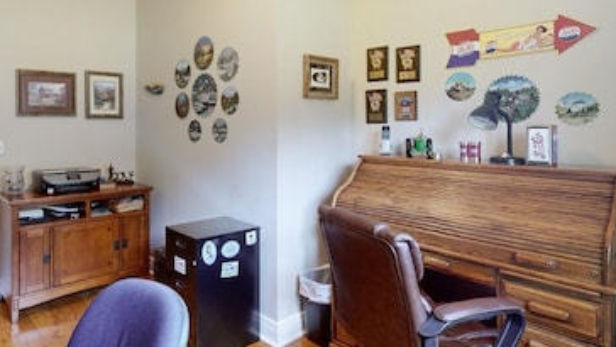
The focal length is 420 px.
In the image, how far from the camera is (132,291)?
1111mm

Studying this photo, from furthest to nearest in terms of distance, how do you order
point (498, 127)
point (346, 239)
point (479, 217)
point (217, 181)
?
point (217, 181), point (498, 127), point (479, 217), point (346, 239)

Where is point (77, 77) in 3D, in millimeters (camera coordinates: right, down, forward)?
(-1936, -799, 3173)

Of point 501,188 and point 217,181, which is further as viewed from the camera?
point 217,181

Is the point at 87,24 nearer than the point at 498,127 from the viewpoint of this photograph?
No

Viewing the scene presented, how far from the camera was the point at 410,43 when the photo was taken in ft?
8.77

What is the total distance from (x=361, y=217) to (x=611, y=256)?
91 centimetres

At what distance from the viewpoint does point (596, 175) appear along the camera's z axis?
190cm

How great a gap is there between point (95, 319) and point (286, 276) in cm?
158

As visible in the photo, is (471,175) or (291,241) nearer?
(471,175)

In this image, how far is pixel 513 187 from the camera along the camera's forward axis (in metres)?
2.07

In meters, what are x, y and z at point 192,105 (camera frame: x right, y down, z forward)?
(-0.89, -0.51, 3.04)

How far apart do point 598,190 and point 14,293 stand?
316 centimetres

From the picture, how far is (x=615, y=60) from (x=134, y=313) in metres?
2.23

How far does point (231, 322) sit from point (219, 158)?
1.04 metres

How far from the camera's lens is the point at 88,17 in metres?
3.19

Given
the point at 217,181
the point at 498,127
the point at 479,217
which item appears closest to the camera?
the point at 479,217

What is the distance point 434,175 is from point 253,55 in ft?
4.05

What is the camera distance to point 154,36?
10.9 feet

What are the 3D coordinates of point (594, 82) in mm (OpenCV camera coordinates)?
(1265, -435, 2159)

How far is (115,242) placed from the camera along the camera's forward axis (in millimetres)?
3039

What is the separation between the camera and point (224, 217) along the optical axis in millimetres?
2834

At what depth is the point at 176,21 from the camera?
3.09 metres
